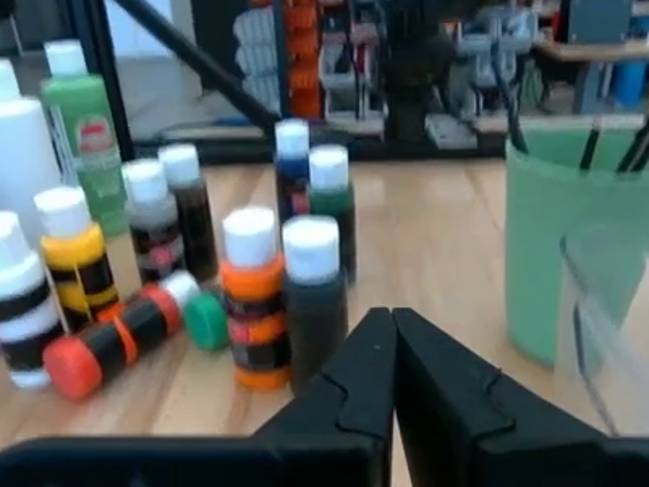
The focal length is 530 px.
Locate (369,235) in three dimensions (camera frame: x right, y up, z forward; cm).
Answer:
(4.0, 0.7, 46.2)

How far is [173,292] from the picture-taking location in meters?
0.338

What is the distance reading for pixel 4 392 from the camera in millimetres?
303

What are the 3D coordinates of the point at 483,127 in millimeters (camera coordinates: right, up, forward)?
(208, 153, 677)

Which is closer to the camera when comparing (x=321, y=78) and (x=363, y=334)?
(x=363, y=334)

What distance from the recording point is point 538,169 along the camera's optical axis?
9.58 inches

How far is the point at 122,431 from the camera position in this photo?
0.274 m

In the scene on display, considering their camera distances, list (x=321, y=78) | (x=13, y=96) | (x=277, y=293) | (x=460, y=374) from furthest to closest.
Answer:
(x=321, y=78) → (x=13, y=96) → (x=277, y=293) → (x=460, y=374)

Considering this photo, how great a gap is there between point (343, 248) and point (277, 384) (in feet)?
0.373

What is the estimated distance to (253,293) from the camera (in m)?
0.266

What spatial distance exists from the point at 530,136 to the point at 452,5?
6.03 inches

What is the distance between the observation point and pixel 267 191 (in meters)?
0.563

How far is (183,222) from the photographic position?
375 mm

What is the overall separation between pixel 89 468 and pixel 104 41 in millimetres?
636

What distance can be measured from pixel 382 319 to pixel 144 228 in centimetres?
28.2

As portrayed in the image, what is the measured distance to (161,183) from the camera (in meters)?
0.343

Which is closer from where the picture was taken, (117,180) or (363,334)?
(363,334)

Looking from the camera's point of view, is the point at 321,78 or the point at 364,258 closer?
the point at 364,258

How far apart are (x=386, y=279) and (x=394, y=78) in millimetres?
290

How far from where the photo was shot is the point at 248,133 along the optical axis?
692 mm

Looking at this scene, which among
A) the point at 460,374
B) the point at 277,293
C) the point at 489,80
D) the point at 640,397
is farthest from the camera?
the point at 489,80

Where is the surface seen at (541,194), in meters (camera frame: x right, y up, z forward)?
(0.104, 0.023, 0.247)

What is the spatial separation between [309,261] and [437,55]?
1.346 ft
